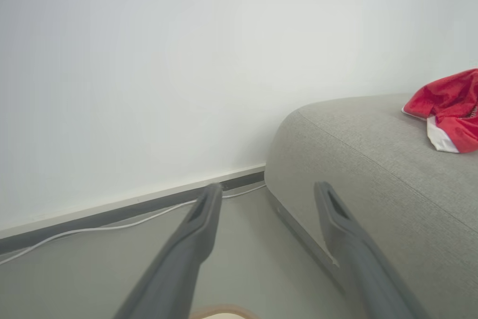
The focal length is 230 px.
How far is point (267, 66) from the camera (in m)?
0.599
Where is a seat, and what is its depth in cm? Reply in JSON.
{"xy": [395, 180], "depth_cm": 36.9}
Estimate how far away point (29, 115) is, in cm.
39.1
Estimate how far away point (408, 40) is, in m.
0.827
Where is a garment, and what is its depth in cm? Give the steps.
Pixel: (462, 109)
Opposite edges: (448, 76), (475, 151)
Apparent size = √((475 − 448)² + (151 − 76)²) = 80 px
Real size ≈ 14.3 cm
Distance from the camera = focal length × real size ÷ apparent size = 230 × 14.3 ÷ 80 = 41.1 cm
